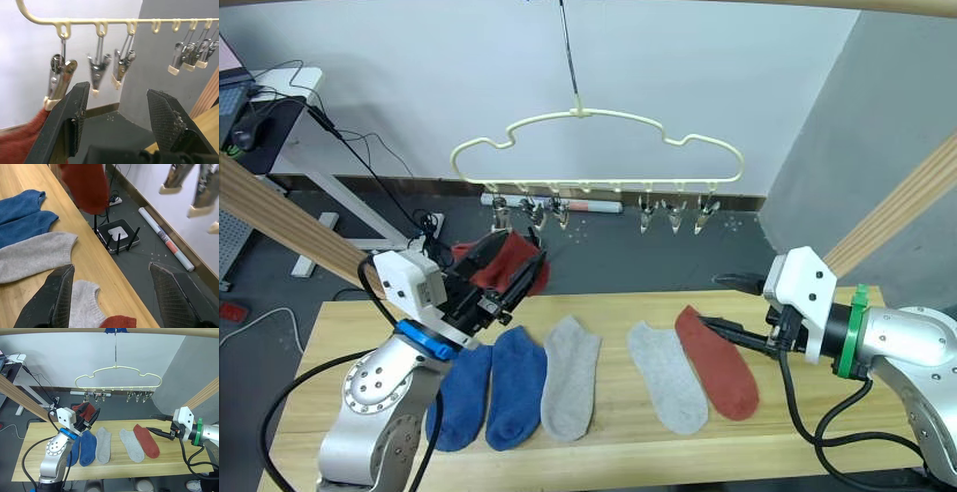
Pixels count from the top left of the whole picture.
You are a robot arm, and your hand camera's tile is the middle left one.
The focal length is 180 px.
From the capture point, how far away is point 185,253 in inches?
46.46

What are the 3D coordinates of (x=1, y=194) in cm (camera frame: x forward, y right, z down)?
(47.3, -30.4, -14.6)

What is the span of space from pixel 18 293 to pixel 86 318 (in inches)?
5.18

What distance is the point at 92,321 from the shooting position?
10.60 inches

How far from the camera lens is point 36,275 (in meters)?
0.322

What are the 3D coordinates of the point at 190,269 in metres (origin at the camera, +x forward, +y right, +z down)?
(1.117, 0.502, 0.147)

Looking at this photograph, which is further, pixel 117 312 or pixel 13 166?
pixel 13 166

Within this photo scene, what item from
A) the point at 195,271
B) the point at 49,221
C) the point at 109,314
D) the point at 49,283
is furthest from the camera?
the point at 195,271

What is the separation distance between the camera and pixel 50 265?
0.333 m

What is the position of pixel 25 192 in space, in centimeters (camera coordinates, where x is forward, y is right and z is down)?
(46.2, -22.8, -14.7)

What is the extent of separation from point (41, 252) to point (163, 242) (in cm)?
107.3

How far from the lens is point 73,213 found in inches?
17.04

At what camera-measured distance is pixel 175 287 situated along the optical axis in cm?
7.3

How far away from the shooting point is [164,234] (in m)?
1.272

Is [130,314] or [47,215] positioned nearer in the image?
[130,314]

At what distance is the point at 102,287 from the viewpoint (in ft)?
1.020

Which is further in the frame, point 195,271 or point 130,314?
point 195,271

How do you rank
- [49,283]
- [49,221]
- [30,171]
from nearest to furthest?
[49,283] < [49,221] < [30,171]

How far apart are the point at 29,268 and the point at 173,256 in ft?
3.594

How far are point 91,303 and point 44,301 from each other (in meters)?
0.237

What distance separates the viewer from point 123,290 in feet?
1.014

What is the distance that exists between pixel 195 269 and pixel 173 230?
0.291 meters

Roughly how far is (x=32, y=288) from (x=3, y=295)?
1.99 inches
